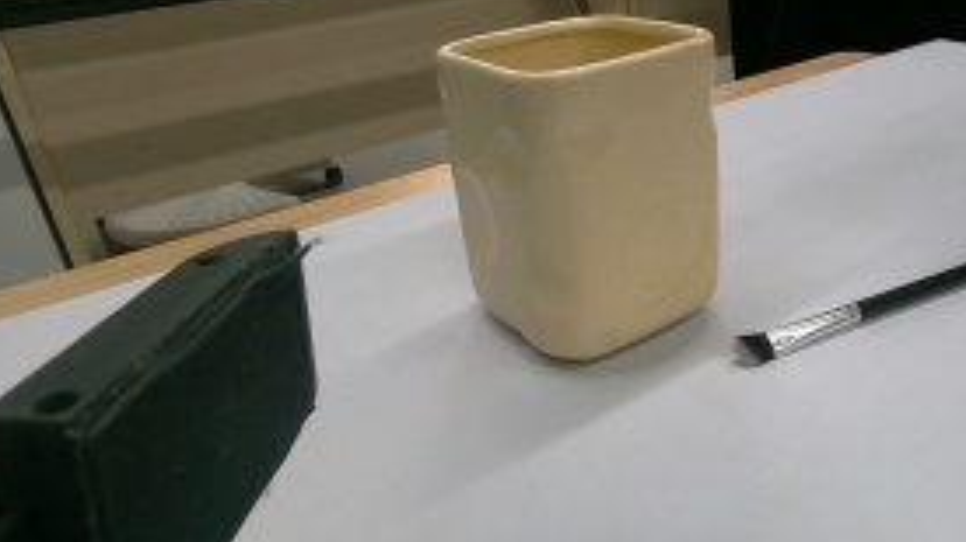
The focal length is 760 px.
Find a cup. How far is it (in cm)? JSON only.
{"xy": [579, 113], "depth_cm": 23.5}
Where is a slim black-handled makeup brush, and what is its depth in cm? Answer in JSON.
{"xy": [778, 340], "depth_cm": 27.7}
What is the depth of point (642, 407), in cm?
25.4
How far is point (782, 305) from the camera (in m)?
0.305
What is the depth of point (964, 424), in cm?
23.3
